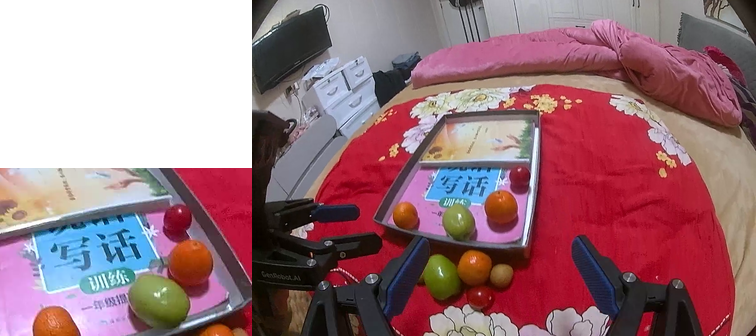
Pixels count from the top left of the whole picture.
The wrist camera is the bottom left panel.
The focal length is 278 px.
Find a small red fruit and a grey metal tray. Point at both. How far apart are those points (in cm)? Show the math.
Small red fruit: at (177, 217), depth ≈ 27.6 cm
Grey metal tray: at (237, 276), depth ≈ 25.2 cm
Offset across the image ≈ 8.3 cm
Depth offset = 27.6 - 25.2 = 2.4 cm
Straight-line distance = sqrt(offset across the image^2 + depth offset^2) = sqrt(8.3^2 + 2.4^2) = 8.6 cm
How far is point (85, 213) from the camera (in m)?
0.273
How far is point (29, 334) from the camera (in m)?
0.209
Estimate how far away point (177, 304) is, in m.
0.209
